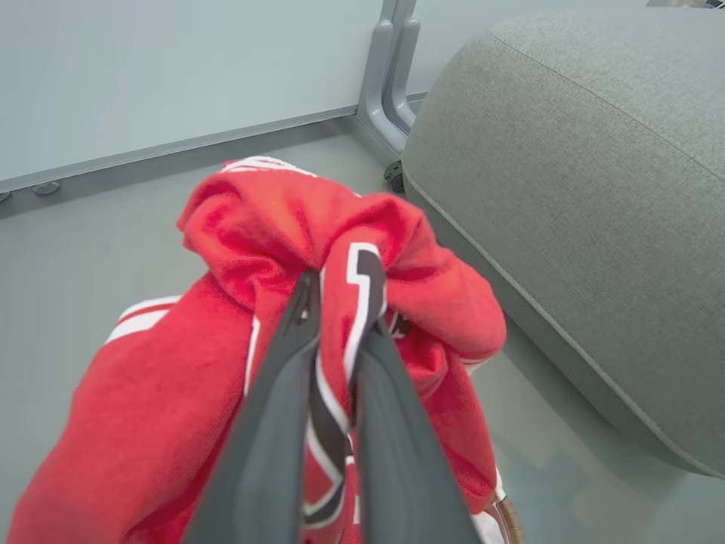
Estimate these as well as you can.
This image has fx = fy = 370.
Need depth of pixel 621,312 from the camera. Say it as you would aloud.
forty centimetres
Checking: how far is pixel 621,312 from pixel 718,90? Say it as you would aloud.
twenty-three centimetres
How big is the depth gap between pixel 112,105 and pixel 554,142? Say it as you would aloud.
nine centimetres
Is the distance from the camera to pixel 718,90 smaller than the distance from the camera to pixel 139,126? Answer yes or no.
yes
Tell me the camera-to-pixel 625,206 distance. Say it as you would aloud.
thirty-eight centimetres
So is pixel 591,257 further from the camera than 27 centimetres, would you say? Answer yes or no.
yes
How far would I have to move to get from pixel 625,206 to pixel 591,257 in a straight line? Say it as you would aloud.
six centimetres
